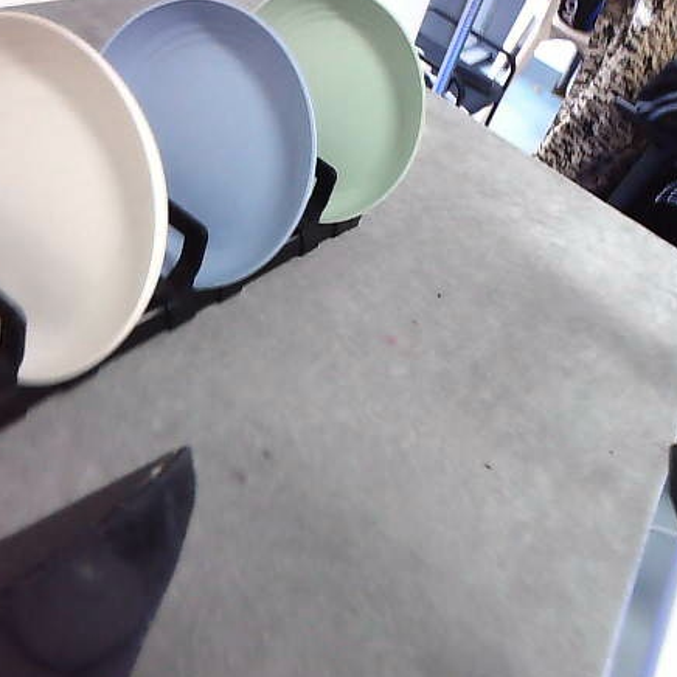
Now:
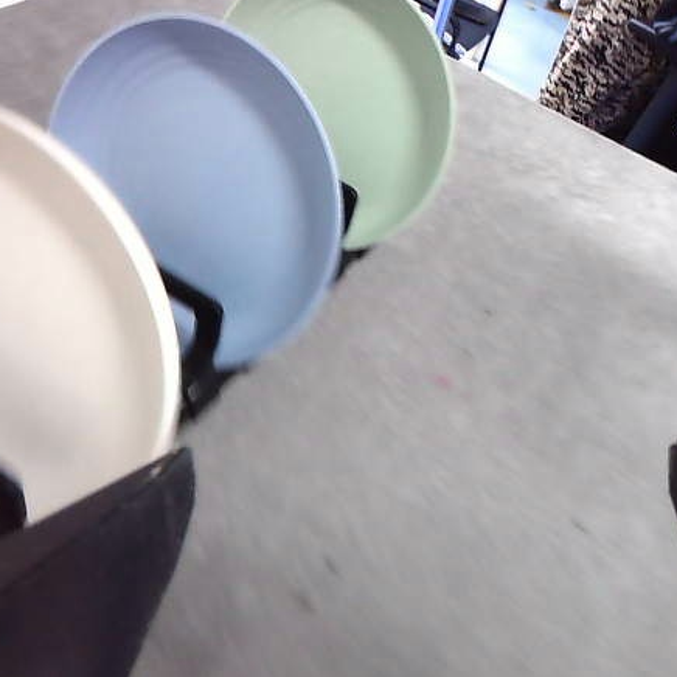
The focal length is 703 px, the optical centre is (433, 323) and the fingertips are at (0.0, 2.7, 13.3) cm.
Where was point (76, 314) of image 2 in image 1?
[90, 203]
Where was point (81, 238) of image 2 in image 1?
[106, 140]
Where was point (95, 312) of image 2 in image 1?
[105, 203]
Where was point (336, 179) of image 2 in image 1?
[314, 145]
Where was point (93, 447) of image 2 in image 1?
[84, 315]
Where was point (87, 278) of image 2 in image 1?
[104, 174]
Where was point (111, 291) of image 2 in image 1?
[121, 184]
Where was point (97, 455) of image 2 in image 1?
[85, 322]
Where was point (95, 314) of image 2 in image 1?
[105, 204]
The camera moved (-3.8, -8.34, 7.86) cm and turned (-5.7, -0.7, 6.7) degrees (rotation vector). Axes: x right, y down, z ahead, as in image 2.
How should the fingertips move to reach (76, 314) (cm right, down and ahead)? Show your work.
Match in image 1: (90, 203)
Lens distortion: small
With the camera's turn undone = (90, 203) rotated by (5.7, 0.7, -6.7) degrees = (78, 172)
Parallax in y = 172 - 314 = -142 px
Pixels from centre = 172 - 323 = -151 px
Depth = (focal length * move down - pixels from centre * move ahead) / parallax = (703 * (-8.34) - (-151) * 7.86) / (-142) = (-5863.02 - (-1186.86)) / (-142) = -4676.16 / (-142) = 32.9 cm
Right of the camera = (x - centre x) * depth / focal length = (76 - 433) * 32.9 / 703 = -16.7 cm
Down from the camera = (y - centre y) * depth / focal length = (314 - 323) * 32.9 / 703 = -0.4 cm
Offset = (right, down, depth) - fingertips = (-16.7, -0.4, 32.9) - (0.0, 2.7, 13.3) = (-16.7, -3.1, 19.6) cm
Between the fingers? no
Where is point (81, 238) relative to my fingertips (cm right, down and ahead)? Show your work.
Match in image 1: (106, 140)
Lens distortion: small
With the camera's turn undone = (106, 140) rotated by (5.7, 0.7, -6.7) degrees = (84, 105)
Parallax in y = 105 - 238 = -133 px
Pixels from centre = 105 - 323 = -218 px
Depth = (focal length * move down - pixels from centre * move ahead) / parallax = (703 * (-8.34) - (-218) * 7.86) / (-133) = (-5863.02 - (-1713.48)) / (-133) = -4149.54 / (-133) = 31.2 cm
Right of the camera = (x - centre x) * depth / focal length = (81 - 433) * 31.2 / 703 = -15.6 cm
Down from the camera = (y - centre y) * depth / focal length = (238 - 323) * 31.2 / 703 = -3.8 cm
Offset = (right, down, depth) - fingertips = (-15.6, -3.8, 31.2) - (0.0, 2.7, 13.3) = (-15.6, -6.5, 17.9) cm
Between the fingers? no
